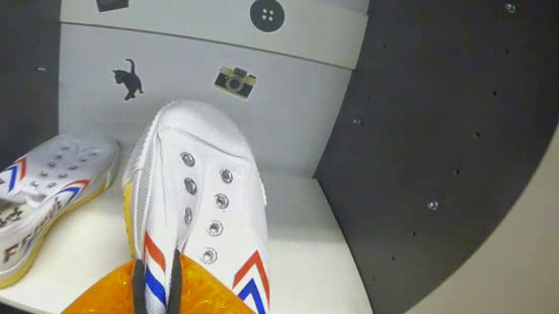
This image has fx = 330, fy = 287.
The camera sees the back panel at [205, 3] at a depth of 11.9 inches.
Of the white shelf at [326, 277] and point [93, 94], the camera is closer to the white shelf at [326, 277].
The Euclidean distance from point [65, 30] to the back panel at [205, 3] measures 6.3 inches.
